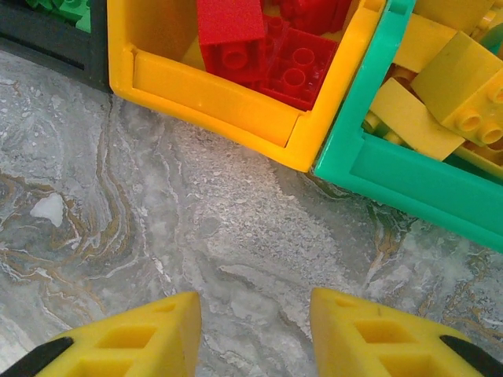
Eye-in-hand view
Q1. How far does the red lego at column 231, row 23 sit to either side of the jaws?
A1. 1 cm to the left

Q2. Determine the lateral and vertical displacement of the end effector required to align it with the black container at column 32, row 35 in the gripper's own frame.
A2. 13 cm to the left, then 8 cm up

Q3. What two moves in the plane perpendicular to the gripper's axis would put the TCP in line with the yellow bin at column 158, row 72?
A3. 5 cm to the left, then 6 cm up

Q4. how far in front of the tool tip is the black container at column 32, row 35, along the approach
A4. Around 13 cm

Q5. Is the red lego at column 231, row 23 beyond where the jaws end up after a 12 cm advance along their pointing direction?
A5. No

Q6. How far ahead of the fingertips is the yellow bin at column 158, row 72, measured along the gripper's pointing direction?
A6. Around 10 cm

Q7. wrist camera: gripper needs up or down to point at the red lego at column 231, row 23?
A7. Up

